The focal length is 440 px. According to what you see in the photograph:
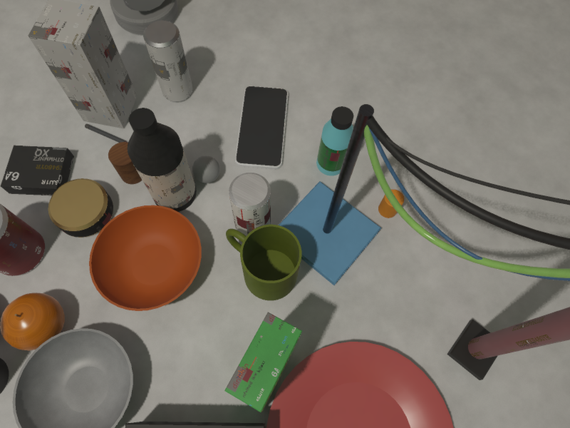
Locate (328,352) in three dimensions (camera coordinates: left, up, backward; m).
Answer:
(-0.058, -0.185, -0.596)

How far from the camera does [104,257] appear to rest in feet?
2.059

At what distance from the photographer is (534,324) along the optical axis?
45.5 cm

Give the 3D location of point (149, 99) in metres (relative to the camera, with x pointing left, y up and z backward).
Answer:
(0.235, 0.198, -0.769)

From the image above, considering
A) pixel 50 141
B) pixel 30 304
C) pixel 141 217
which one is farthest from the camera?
pixel 50 141

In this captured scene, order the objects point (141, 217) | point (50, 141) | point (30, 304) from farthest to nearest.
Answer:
point (50, 141)
point (141, 217)
point (30, 304)

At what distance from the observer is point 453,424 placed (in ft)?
1.905

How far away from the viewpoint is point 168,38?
2.133 ft

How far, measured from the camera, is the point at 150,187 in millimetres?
614

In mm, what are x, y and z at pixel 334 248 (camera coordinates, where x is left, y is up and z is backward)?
(-73, -51, -656)

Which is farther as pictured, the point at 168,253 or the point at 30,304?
the point at 168,253

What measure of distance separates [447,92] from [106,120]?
59.3 cm

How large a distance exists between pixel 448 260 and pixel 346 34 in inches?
18.25

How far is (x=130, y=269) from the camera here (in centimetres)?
64.4

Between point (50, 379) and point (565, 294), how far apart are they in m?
0.729

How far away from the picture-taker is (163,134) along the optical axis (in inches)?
21.55

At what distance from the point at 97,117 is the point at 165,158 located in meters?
0.245

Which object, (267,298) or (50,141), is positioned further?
(50,141)

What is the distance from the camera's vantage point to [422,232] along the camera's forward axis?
1.577 ft

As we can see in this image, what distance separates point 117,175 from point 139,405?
0.345 m

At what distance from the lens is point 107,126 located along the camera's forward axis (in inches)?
29.30

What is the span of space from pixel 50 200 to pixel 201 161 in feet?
0.742
